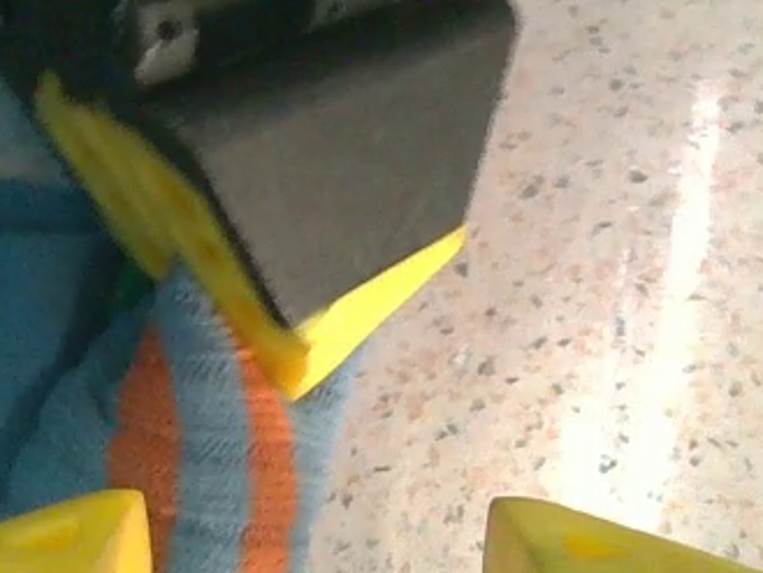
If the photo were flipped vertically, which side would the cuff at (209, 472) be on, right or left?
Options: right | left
left
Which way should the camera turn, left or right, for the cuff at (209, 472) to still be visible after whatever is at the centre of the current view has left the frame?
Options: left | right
left
